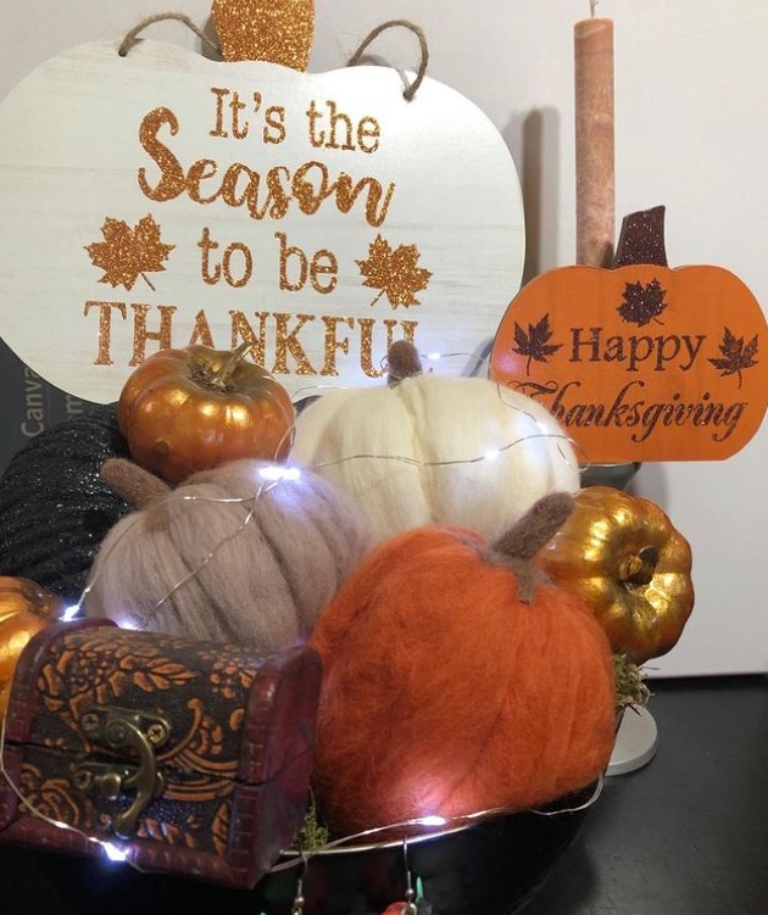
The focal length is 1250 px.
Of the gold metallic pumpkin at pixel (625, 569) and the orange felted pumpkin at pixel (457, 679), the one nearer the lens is the orange felted pumpkin.
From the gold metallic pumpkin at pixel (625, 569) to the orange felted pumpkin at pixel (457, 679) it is 0.16 m.
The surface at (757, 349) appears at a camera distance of 0.67 m.
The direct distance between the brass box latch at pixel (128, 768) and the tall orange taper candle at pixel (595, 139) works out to 0.42 m.
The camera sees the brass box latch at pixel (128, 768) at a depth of 0.43 m.
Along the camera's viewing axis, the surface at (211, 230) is 0.68 m out.
